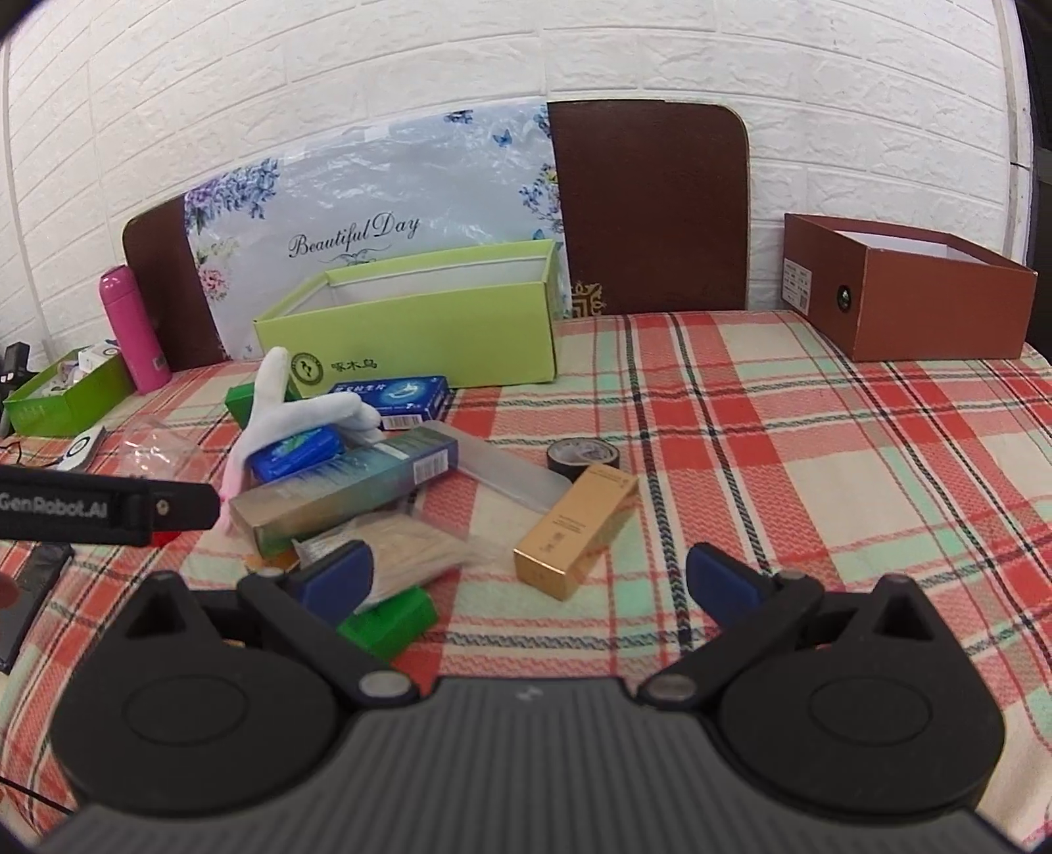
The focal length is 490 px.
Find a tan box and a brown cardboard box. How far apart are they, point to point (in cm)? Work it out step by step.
Tan box: pixel (567, 540), depth ≈ 23.7 cm
Brown cardboard box: pixel (889, 292), depth ≈ 33.5 cm
Difference in the image plane ≈ 34.8 cm
Depth difference = 33.5 - 23.7 = 9.8 cm
Distance = sqrt(difference in the image plane^2 + depth difference^2) = sqrt(34.8^2 + 9.8^2) = 36.2 cm
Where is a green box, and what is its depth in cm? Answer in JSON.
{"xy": [473, 315], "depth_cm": 38.1}
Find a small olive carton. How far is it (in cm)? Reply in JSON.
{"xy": [308, 502], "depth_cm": 23.4}
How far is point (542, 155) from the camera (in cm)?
45.5
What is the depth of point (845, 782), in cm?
3.3
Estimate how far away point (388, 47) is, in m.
0.409
